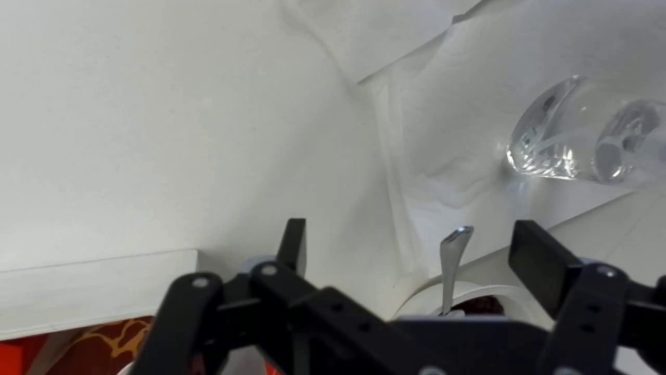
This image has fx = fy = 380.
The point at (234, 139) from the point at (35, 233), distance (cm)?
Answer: Estimated: 12.8 centimetres.
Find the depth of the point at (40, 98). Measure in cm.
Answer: Around 20.4 centimetres.
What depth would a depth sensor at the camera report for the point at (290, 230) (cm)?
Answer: Depth: 14.1 centimetres.
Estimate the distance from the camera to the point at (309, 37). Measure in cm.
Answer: Estimated at 22.9 centimetres.
